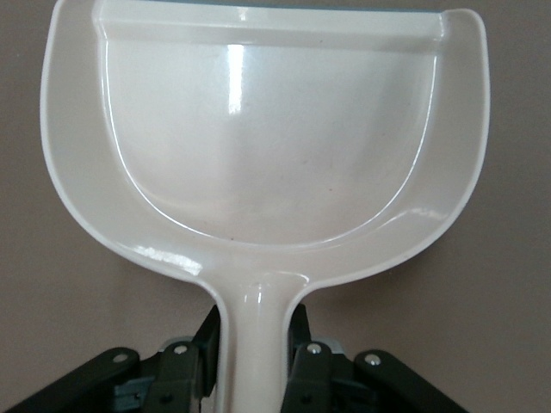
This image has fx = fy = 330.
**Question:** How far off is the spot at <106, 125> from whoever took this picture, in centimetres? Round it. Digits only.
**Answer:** 20

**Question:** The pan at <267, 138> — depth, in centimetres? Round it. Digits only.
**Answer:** 20

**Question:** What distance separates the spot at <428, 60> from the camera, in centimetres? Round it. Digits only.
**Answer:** 21

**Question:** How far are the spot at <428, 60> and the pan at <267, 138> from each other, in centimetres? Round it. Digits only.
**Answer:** 11

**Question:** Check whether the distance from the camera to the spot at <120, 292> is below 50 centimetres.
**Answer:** yes

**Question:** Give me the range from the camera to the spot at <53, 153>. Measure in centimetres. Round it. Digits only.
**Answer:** 15

